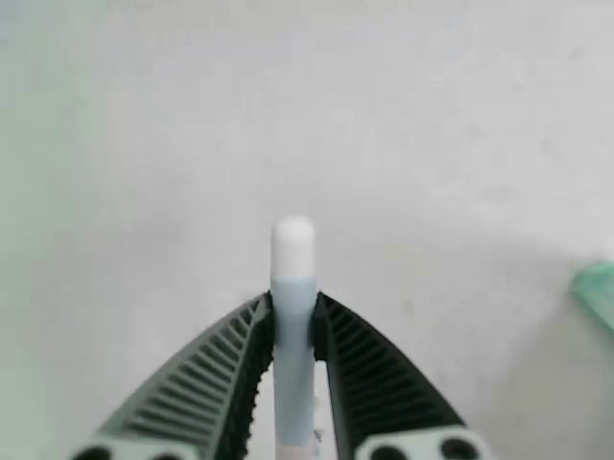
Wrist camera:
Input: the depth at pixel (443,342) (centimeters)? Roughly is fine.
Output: 23 cm
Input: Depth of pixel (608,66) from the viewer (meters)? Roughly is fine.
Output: 0.20 m
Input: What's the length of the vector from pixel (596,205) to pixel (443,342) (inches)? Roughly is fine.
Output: 4 in
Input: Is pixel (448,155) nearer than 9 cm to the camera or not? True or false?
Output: false
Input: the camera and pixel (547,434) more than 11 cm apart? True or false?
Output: true
